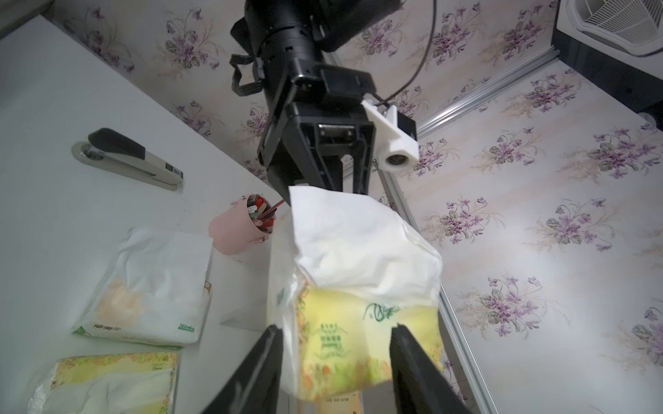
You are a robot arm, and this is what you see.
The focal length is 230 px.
<question>Could you check if the pink pen cup at column 237, row 226 is closer to the camera than 200 mm?</question>
<answer>No</answer>
<question>distance camera the spot at column 548, row 321
Measure in mm.</question>
<answer>478 mm</answer>
<question>Give the depth of the spot at column 355, row 203 relative to the camera. Measure in mm.</question>
<answer>138 mm</answer>
<question>Please identify which of the spot at column 553, row 111 and the spot at column 162, row 15 is nearest the camera.</question>
<answer>The spot at column 162, row 15</answer>
<question>Does the spot at column 444, row 177 or the spot at column 517, row 190 sit farther from the camera?</question>
<answer>The spot at column 444, row 177</answer>
<question>So how far away from us is the spot at column 459, row 272 in this picture (mm)?</question>
<answer>591 mm</answer>
<question>The pink pen cup at column 237, row 226 to the spot at column 459, row 272, how far (mm)?</question>
<answer>544 mm</answer>
<question>I need the actual distance from the spot at column 355, row 203 to the spot at column 517, row 190, not the on-screen one. Measure in mm.</question>
<answer>655 mm</answer>
